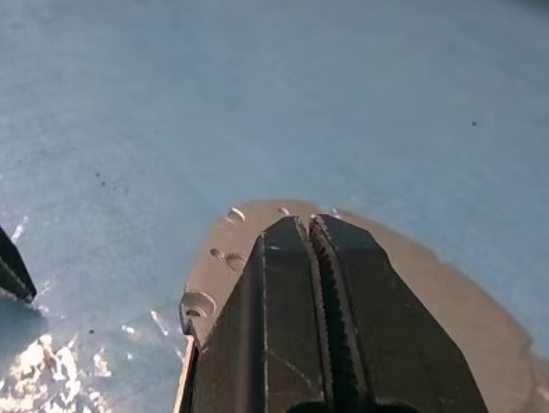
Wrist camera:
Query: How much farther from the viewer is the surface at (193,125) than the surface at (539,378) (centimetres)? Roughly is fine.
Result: Approximately 19 cm
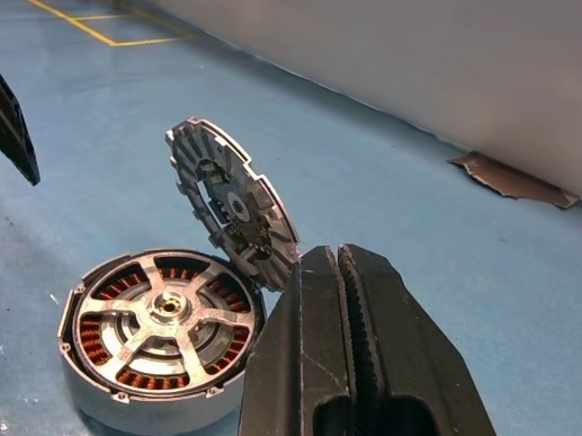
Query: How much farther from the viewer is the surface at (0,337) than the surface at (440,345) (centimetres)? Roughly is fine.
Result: Approximately 15 cm
